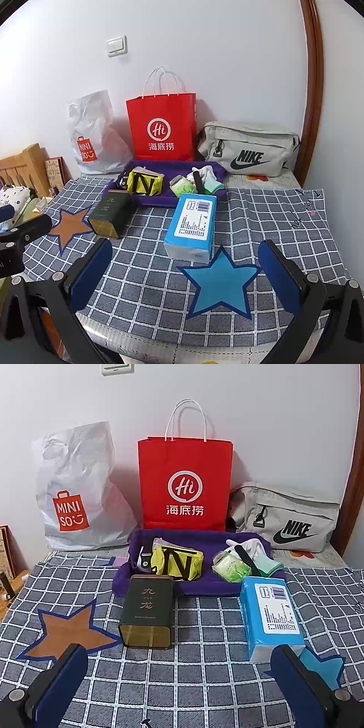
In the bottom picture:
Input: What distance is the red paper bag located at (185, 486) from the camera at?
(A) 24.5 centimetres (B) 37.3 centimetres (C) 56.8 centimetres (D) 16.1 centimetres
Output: C
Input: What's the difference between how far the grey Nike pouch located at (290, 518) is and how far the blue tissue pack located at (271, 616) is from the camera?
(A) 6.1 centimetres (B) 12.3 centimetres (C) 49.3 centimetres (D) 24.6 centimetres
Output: D
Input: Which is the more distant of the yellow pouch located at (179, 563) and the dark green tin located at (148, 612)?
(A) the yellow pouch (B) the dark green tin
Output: A
